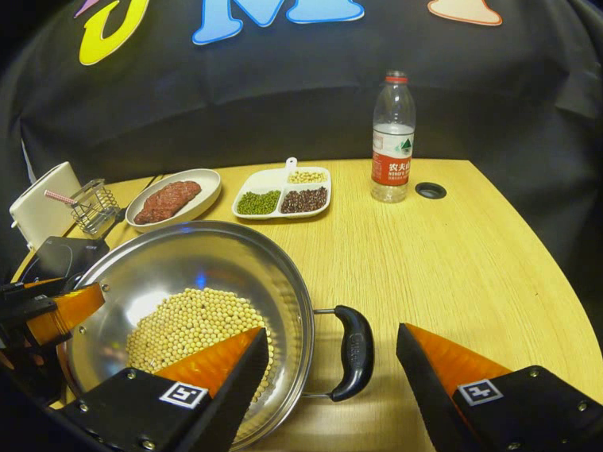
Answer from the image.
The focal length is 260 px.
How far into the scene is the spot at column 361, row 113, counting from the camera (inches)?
About 18.1in.
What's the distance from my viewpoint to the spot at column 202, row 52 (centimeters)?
About 40.0cm from the camera.
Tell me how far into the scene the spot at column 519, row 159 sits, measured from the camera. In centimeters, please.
It's about 42.4cm away.
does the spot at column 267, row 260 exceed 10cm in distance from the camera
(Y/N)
Y.
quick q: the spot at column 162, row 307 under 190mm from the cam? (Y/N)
N.
